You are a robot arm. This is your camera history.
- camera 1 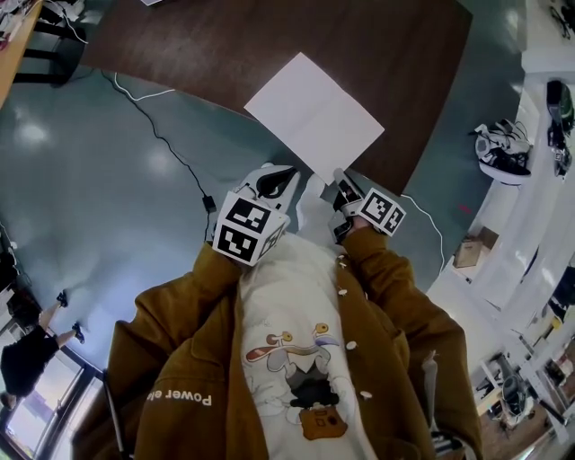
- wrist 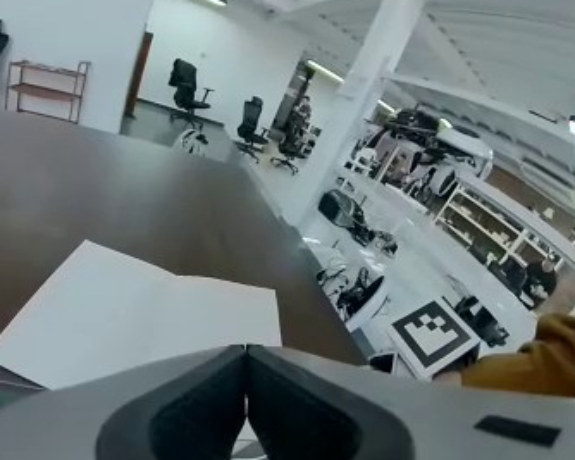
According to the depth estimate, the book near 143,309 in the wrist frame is 12 in from the camera.
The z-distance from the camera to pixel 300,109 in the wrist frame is 201 in.
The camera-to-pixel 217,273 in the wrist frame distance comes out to 17 in.
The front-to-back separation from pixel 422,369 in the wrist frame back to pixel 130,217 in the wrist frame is 10 in.
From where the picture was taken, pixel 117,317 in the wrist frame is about 10 in away.
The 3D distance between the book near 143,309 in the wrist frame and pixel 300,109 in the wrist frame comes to 216 in.
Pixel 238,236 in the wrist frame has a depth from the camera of 22 in.
